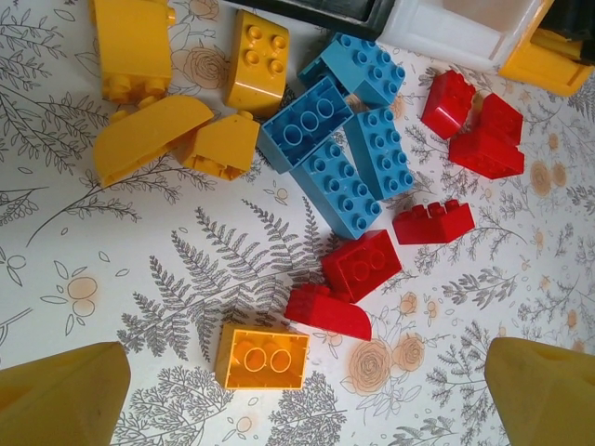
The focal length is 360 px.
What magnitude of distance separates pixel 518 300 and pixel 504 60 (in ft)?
0.74

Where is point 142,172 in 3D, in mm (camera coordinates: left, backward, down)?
(87, -200, -28)

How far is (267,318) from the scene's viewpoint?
22.9 cm

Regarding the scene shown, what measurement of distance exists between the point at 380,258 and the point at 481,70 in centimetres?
17.2

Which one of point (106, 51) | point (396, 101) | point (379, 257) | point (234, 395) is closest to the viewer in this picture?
point (106, 51)

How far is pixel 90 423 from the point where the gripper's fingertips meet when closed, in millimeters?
51

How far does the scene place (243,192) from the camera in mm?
227

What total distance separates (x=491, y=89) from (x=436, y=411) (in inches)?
12.12

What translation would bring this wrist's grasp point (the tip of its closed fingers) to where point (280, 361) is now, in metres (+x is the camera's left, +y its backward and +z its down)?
(0.014, -0.115, 0.046)

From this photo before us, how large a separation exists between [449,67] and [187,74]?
0.24 m

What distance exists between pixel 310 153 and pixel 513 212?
25.2 centimetres

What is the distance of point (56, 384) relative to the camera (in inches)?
2.74

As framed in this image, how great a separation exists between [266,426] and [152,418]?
6.9 cm

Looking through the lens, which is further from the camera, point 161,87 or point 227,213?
point 227,213

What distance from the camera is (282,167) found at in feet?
0.75

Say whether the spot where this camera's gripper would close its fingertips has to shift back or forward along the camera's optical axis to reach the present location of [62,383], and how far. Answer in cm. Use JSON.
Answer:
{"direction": "back", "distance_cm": 2.3}

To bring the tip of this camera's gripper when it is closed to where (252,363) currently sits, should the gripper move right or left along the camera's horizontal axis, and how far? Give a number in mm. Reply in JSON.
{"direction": "left", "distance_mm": 29}

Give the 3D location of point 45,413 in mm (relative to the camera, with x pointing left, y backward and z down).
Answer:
(47, -66, 35)

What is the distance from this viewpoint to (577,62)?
1.030 feet

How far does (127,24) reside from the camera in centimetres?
17.3

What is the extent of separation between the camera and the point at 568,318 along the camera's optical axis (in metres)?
0.40

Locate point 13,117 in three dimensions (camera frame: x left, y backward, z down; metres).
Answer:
(0.139, -0.173, -0.051)

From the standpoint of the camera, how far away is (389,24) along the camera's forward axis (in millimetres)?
223

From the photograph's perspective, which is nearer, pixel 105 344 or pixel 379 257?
pixel 105 344

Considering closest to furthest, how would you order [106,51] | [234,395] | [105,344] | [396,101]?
[105,344] → [106,51] → [234,395] → [396,101]

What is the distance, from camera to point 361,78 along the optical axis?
24.0 cm

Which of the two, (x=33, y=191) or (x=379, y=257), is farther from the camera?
(x=379, y=257)
